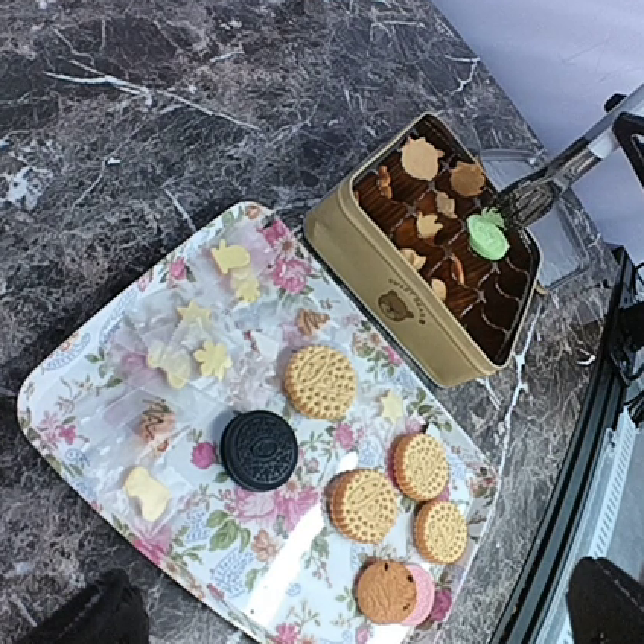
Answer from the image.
(1) If the camera panned right, would the golden cookie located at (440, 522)'s distance from the centre of the view grow?
Solution: No
(2) If a grasp were aimed at the exact centre of this view, on which side of the gripper would the golden cookie be, right or left?
Solution: Right
